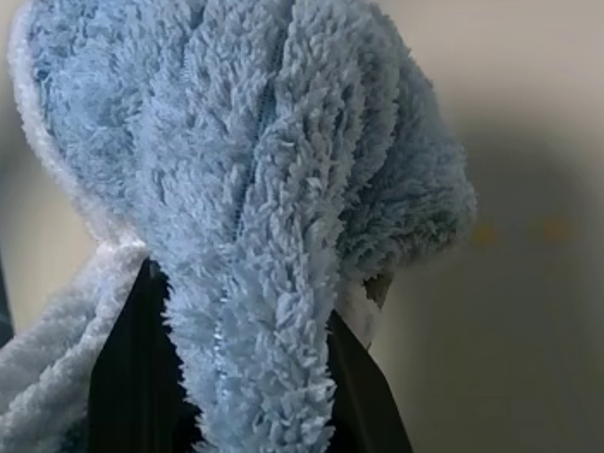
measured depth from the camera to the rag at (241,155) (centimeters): 10.8
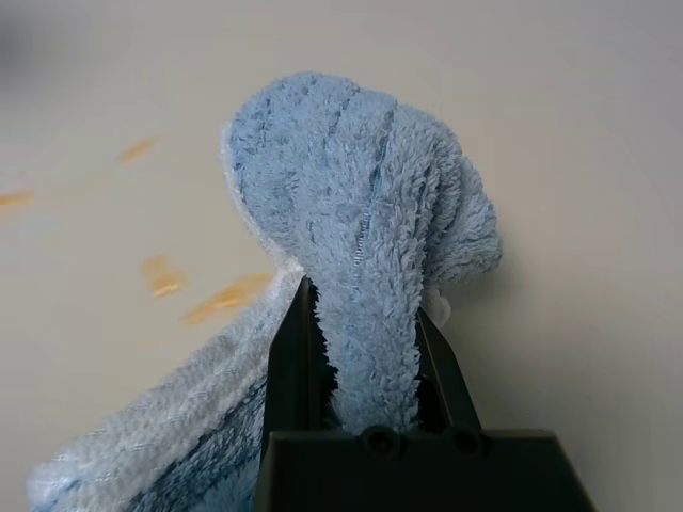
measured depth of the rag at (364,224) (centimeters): 11.0
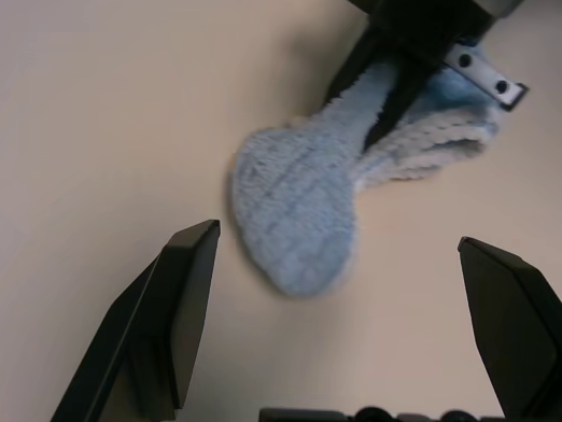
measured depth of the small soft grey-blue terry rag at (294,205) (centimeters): 22.7
